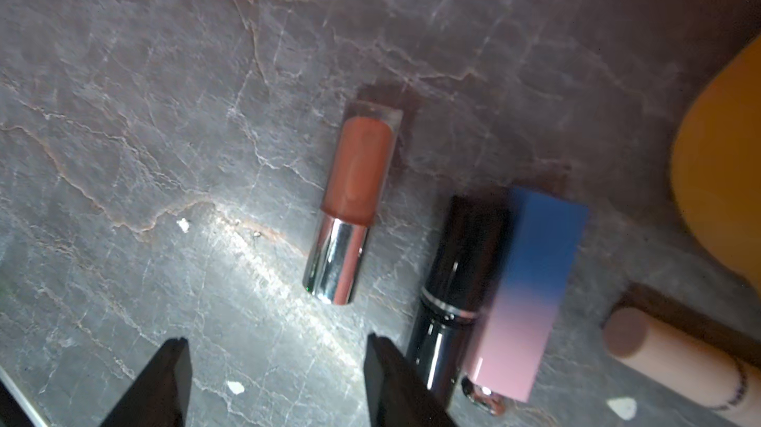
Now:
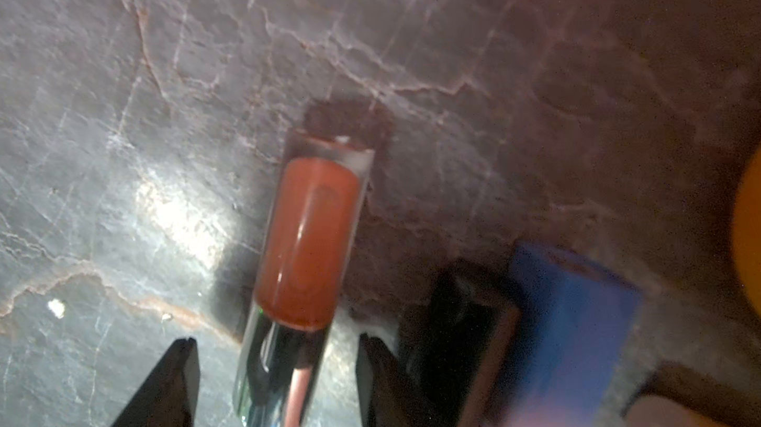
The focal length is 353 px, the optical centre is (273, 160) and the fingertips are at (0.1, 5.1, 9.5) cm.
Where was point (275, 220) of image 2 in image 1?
[336, 157]
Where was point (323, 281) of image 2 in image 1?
[367, 195]
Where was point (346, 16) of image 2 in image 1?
[387, 30]
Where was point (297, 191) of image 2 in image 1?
[351, 136]
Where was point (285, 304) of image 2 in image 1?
[341, 209]
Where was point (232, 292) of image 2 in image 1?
[303, 218]
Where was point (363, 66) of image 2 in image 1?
[398, 62]
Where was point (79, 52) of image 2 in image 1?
[214, 55]
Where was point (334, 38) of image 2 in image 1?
[378, 45]
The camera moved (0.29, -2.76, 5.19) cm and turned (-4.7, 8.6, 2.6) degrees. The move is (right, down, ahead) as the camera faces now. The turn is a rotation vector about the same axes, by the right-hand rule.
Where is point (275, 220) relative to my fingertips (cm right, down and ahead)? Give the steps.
In image 1: (336, 157)
Lens distortion: small
Corrected for the turn = (336, 157) rotated by (4.7, -8.6, -2.6) degrees = (282, 127)
Parallax in y = 127 − 220 = -93 px
Pixels from centre = 127 − 160 = -33 px
Depth = (focal length × move down − pixels from centre × move ahead) / parallax = (353 × (-2.76) − (-33) × 5.19) / (-93) = (-974.28 − (-171.27)) / (-93) = -803.01 / (-93) = 8.6 cm
Right of the camera = (x − centre x) × depth / focal length = (275 − 273) × 8.6 / 353 = 0.0 cm
Down from the camera = (y − centre y) × depth / focal length = (220 − 160) × 8.6 / 353 = 1.5 cm
From the fingertips = (right, down, depth) − fingertips = (0.0, 1.5, 8.6) − (0.1, 5.1, 9.5) = (-0.1, -3.6, -0.9) cm
Between the fingers? no
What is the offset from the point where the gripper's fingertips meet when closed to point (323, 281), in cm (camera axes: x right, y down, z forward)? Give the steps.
In image 1: (367, 195)
Lens distortion: small
Corrected for the turn = (367, 195) rotated by (4.7, -8.6, -2.6) degrees = (313, 162)
Parallax in y = 162 − 281 = -119 px
Pixels from centre = 162 − 160 = 2 px
Depth = (focal length × move down − pixels from centre × move ahead) / parallax = (353 × (-2.76) − 2 × 5.19) / (-119) = (-974.28 − 10.38) / (-119) = -984.66 / (-119) = 8.3 cm
Right of the camera = (x − centre x) × depth / focal length = (323 − 273) × 8.3 / 353 = 1.2 cm
Down from the camera = (y − centre y) × depth / focal length = (281 − 160) × 8.3 / 353 = 2.8 cm
From the fingertips = (right, down, depth) − fingertips = (1.2, 2.8, 8.3) − (0.1, 5.1, 9.5) = (1.1, -2.3, -1.2) cm
Between the fingers? no
